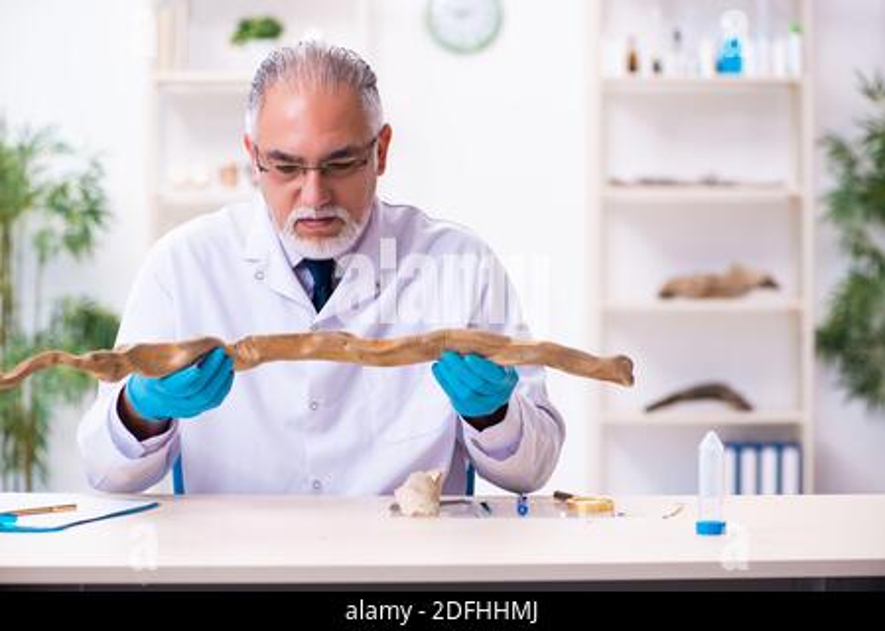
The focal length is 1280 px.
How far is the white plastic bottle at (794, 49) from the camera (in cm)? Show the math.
Edge pixels: (794, 20), (794, 76)
Actual size ~ 18.2 cm
Size in the image = 76 - 20 = 56 px
Distance from the camera = focal length * actual size / size in the image = 1280 * 18.2 / 56 = 416.0 cm
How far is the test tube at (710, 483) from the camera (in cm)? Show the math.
Edge pixels: (710, 430), (710, 536)
Actual size ~ 14.9 cm
Size in the image = 536 - 430 = 106 px
Distance from the camera = focal length * actual size / size in the image = 1280 * 14.9 / 106 = 179.9 cm
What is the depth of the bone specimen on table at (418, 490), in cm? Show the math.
Edge pixels: (393, 493), (441, 493)
Actual size ~ 6.8 cm
Size in the image = 441 - 393 = 48 px
Distance from the camera = focal length * actual size / size in the image = 1280 * 6.8 / 48 = 181.3 cm
